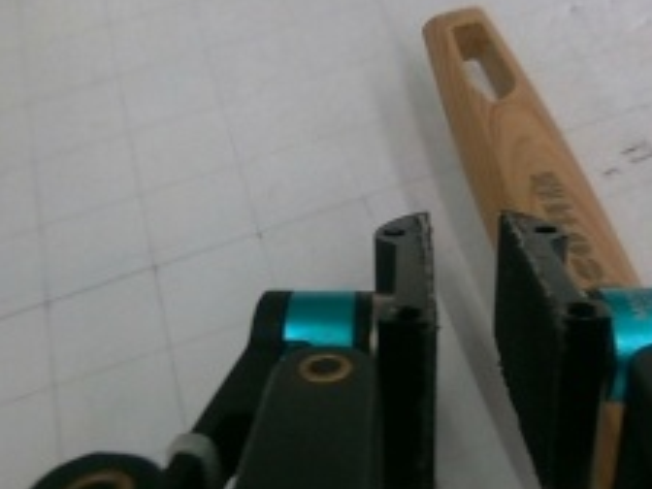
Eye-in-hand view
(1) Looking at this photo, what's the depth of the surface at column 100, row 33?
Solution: ~181 mm
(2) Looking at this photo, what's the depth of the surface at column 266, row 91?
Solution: ~162 mm
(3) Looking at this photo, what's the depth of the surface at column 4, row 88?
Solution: ~175 mm
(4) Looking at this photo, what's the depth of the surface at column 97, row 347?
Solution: ~134 mm
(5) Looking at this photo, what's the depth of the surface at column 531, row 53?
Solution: ~156 mm
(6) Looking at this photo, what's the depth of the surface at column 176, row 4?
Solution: ~182 mm
